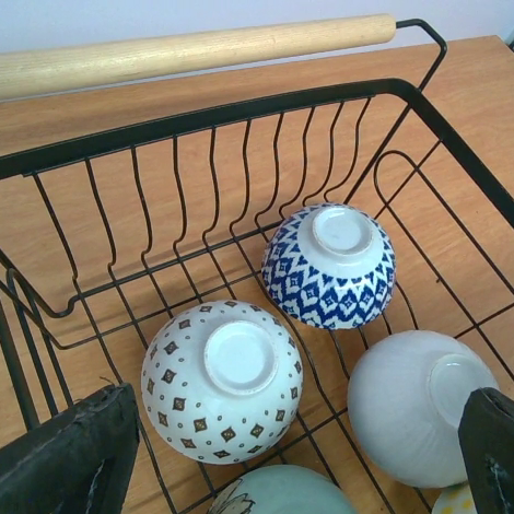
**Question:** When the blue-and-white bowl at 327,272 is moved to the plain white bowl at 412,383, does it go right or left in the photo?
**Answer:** right

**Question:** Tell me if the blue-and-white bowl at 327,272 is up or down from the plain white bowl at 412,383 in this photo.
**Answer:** up

